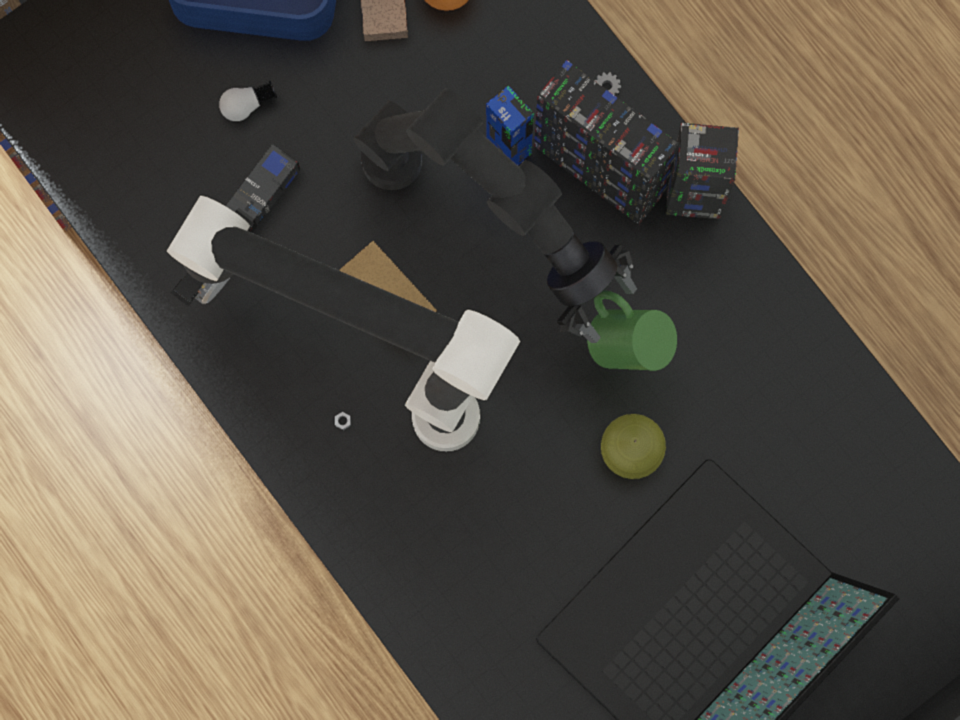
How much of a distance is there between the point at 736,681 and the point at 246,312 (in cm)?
78.7

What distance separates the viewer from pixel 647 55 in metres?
4.07

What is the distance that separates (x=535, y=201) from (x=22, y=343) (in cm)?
152.7

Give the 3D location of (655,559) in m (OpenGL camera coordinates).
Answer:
(0.223, -0.253, -2.959)

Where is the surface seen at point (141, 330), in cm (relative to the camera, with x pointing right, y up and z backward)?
(-57.8, 5.0, -398.3)

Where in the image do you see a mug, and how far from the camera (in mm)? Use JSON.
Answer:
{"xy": [631, 336], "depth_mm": 2802}

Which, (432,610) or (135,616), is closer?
(432,610)

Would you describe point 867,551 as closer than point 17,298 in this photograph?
Yes

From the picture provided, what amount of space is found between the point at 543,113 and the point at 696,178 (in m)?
0.21

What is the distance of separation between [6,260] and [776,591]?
1657 millimetres

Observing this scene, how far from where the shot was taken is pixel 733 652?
9.635 feet

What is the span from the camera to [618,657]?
2.94 m

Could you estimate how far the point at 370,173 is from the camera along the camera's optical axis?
3035 millimetres

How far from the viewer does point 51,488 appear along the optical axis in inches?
154.81

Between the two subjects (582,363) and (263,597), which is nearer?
(582,363)

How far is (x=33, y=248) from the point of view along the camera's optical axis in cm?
401.2

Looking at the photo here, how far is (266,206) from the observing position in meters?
3.03

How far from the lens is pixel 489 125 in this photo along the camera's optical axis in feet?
9.75
